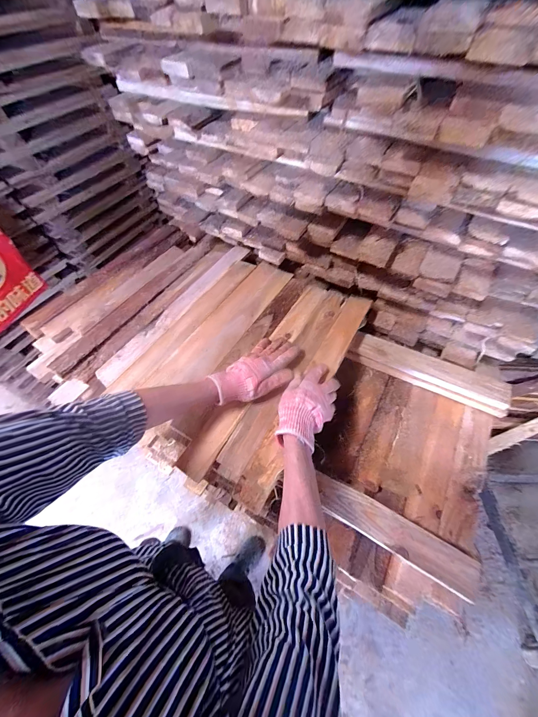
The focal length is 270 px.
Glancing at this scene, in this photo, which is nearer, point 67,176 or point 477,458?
point 477,458

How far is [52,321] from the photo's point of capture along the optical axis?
2.161 feet

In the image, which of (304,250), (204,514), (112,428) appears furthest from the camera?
(204,514)

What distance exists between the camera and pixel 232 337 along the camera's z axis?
61.6cm

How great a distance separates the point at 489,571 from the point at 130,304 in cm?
169.5

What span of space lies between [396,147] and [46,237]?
3.905 feet

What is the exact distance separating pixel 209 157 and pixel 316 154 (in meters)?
0.298

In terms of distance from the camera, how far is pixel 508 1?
31.6 cm

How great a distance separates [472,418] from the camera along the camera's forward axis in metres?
0.577

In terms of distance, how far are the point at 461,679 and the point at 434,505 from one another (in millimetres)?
1130

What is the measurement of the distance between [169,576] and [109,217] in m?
1.373

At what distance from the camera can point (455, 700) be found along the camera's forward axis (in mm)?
982

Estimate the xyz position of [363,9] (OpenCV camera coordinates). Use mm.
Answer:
(117, -433, 338)

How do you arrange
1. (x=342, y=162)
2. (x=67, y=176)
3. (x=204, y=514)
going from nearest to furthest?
1. (x=342, y=162)
2. (x=67, y=176)
3. (x=204, y=514)

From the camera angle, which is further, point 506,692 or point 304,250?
point 506,692

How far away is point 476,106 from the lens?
0.358m

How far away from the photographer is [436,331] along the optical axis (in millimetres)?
646

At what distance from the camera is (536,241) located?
18.04 inches

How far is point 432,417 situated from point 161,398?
53.7 cm

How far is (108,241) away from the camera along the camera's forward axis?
4.022 ft

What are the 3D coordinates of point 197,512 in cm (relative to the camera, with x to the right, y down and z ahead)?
(-32.7, 70.2, 124.2)

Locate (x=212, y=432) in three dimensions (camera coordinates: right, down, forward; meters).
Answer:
(-0.101, 0.134, 0.491)

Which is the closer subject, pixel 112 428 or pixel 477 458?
pixel 112 428
